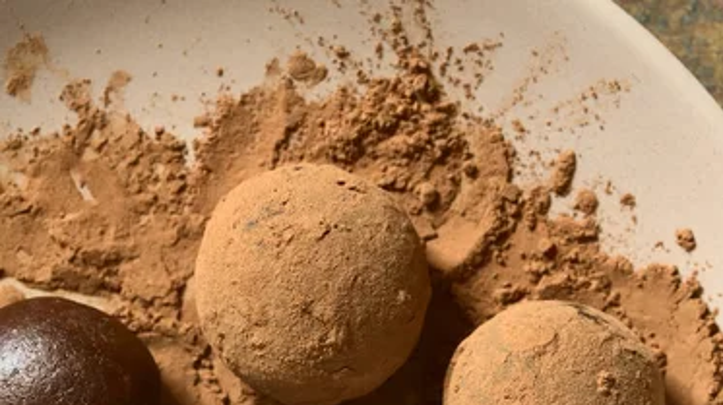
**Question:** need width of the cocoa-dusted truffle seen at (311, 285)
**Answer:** Approx. 29mm

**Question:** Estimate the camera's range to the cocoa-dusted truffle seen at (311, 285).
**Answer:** Approx. 203mm

